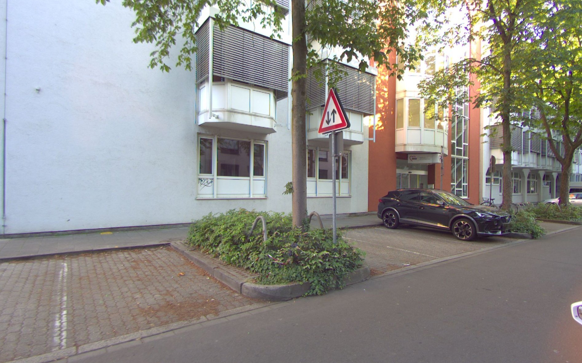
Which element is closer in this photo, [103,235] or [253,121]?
[103,235]

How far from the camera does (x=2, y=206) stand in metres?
7.29

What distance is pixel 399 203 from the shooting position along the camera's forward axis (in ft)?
36.9

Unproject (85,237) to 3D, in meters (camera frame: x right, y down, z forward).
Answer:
(-5.19, 1.36, 7.66)

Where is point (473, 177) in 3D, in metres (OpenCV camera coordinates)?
(13.93, -0.31, 23.06)

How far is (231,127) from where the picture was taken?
10.8 m

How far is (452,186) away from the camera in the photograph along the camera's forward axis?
21.3 metres

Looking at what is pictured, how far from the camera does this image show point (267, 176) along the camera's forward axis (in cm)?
1178

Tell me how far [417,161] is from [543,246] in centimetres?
1007

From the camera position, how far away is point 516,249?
7709 mm

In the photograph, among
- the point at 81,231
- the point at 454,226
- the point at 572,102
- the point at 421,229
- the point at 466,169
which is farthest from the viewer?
the point at 466,169

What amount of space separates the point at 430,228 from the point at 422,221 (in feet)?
3.87

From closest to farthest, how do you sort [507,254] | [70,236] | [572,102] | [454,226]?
[507,254]
[70,236]
[454,226]
[572,102]

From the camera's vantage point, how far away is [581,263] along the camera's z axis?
6.12 meters

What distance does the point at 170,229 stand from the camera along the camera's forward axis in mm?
9002

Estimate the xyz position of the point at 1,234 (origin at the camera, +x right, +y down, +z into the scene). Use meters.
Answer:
(-6.96, 1.24, 7.30)

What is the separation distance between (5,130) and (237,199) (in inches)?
251

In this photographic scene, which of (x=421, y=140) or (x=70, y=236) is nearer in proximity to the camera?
(x=70, y=236)

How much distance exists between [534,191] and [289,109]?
121 feet

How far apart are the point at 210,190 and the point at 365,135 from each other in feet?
23.6

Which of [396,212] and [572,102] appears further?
[572,102]

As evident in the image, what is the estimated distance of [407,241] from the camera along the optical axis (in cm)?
861

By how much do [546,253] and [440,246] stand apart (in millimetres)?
2300
